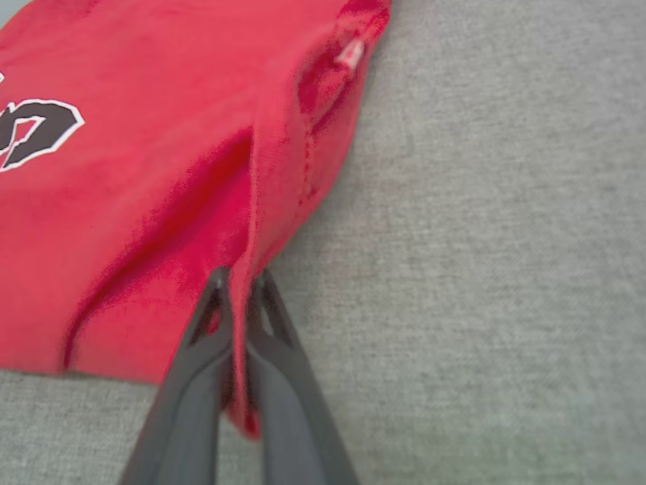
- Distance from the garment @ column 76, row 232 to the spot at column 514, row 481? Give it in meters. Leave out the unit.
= 0.132
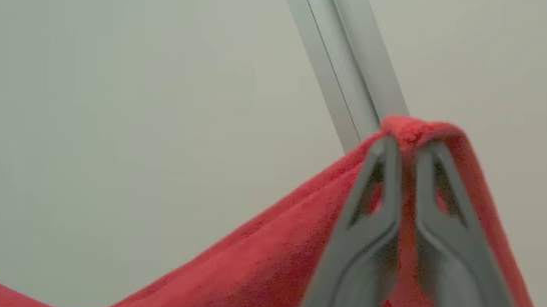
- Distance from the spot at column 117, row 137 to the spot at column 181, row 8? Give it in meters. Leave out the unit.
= 0.165
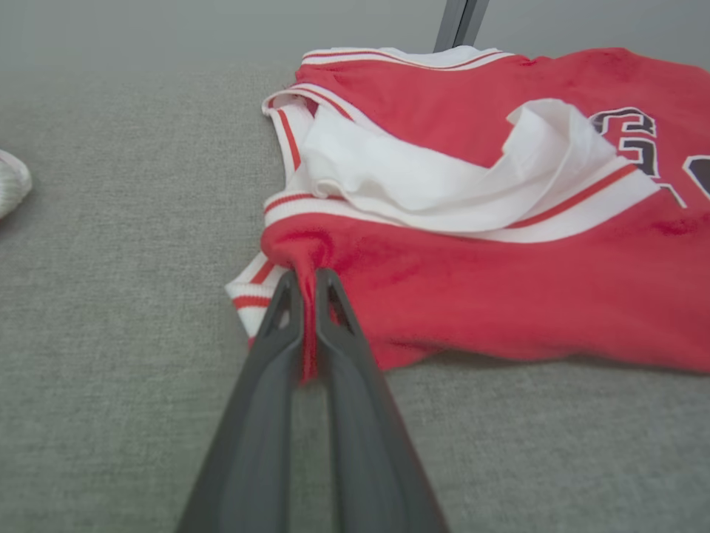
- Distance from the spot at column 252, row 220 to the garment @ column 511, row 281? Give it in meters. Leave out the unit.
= 0.100
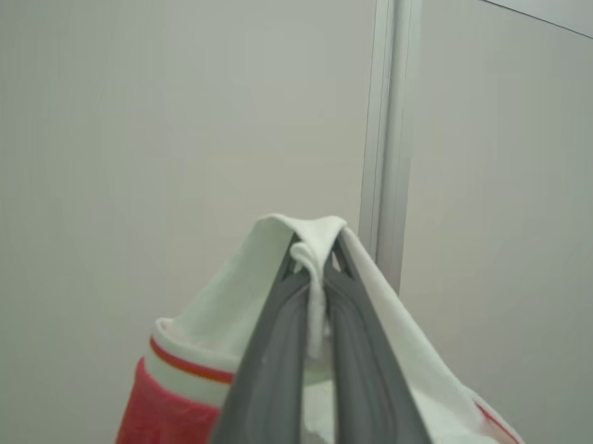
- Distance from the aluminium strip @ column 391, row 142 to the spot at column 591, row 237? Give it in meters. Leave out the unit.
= 0.391
